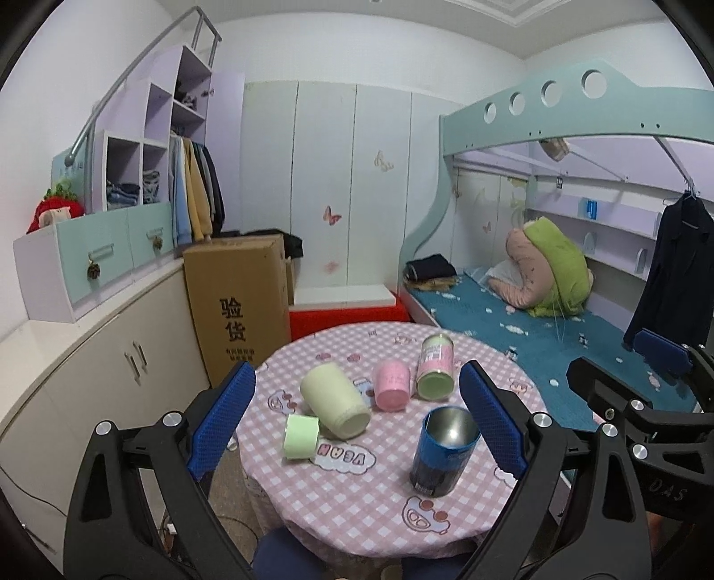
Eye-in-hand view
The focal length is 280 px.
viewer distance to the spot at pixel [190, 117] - 48 inches
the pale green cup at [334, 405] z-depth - 14 inches
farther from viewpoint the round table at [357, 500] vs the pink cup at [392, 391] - the pink cup
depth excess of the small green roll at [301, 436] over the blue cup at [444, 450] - 3 inches
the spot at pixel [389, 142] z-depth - 67 inches
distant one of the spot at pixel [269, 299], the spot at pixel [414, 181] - the spot at pixel [414, 181]
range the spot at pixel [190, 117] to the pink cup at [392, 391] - 71 inches
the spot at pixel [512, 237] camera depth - 64 inches
